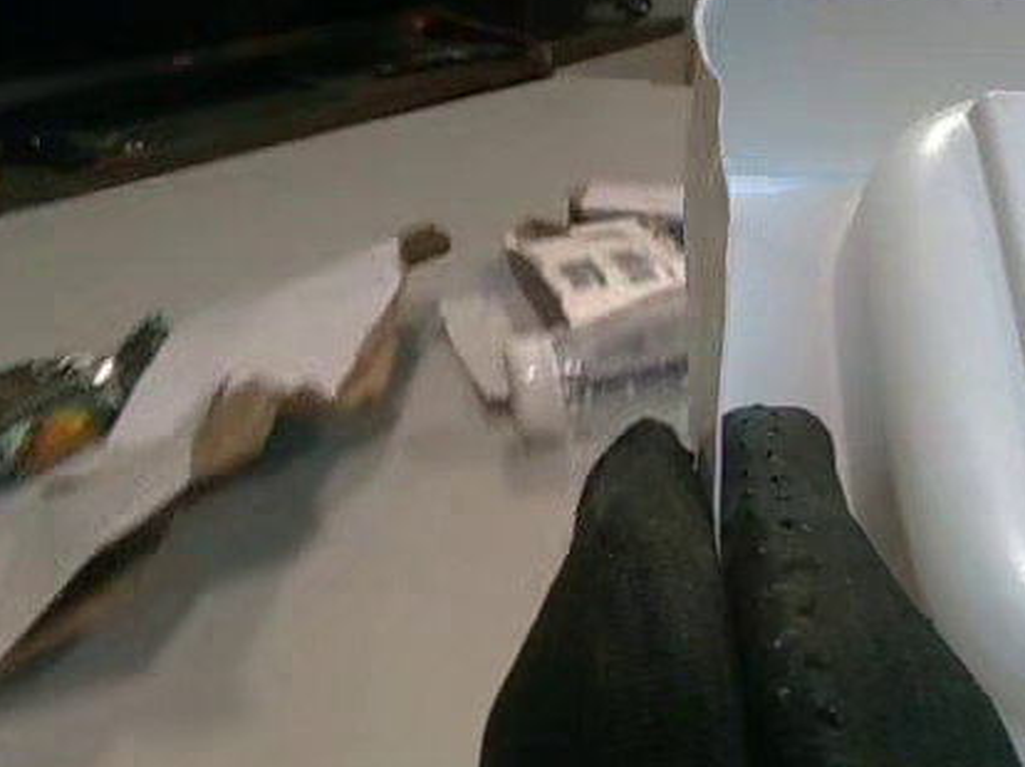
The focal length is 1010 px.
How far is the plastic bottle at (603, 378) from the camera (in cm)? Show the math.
Physical size ≈ 3.3 cm
Edges: (590, 325), (613, 419)
Apparent size = √((613 − 590)² + (419 − 325)²) = 97 px
Distance = focal length × physical size ÷ apparent size = 1010 × 3.3 ÷ 97 = 34.4 cm
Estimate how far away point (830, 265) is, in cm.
13.7
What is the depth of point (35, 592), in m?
0.27
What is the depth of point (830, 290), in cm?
13.3
